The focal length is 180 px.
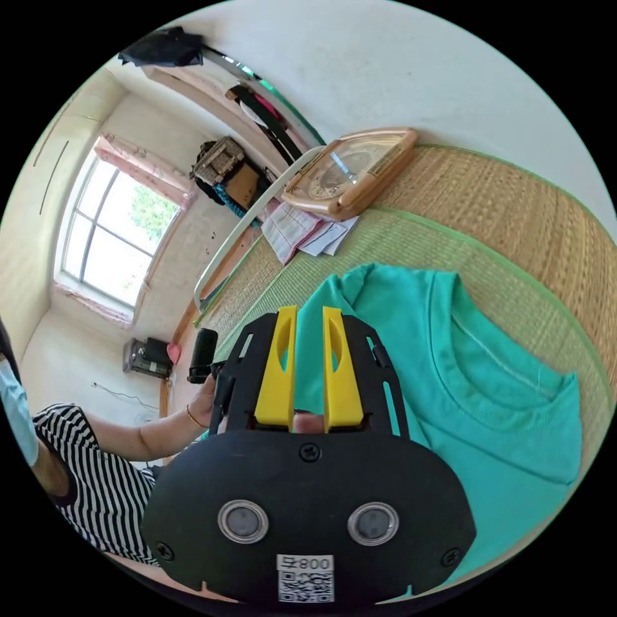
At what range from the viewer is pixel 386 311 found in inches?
10.86

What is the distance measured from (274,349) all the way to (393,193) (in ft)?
1.50

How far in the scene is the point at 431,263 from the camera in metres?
0.25

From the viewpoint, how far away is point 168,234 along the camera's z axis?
2074mm

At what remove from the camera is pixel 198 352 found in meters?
0.34

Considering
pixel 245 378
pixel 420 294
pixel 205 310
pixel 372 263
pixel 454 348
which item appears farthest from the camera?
pixel 205 310

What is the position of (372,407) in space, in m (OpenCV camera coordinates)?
(0.024, 0.037, 0.062)

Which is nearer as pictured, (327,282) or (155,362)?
(327,282)

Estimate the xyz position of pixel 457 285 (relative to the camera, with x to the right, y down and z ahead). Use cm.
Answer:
(20.2, -3.7, 19.6)

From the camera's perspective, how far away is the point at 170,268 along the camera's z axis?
2.38m

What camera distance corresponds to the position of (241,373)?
73 millimetres

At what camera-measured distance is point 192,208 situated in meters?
2.02

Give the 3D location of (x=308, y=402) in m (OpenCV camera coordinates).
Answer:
(-0.004, 0.154, 0.280)

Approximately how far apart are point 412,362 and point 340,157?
2.254ft

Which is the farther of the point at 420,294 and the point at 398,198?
the point at 398,198

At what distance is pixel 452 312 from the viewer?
0.21 m

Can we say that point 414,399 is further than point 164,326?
No

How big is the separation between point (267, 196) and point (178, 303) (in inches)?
122.65

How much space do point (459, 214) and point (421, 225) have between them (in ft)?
0.27

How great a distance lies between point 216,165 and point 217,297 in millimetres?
1611

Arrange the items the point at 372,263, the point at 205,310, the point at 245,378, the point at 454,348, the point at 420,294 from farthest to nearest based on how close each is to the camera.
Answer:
the point at 205,310, the point at 372,263, the point at 420,294, the point at 454,348, the point at 245,378

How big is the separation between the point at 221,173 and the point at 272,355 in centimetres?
212.5

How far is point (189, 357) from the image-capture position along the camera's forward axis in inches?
96.72
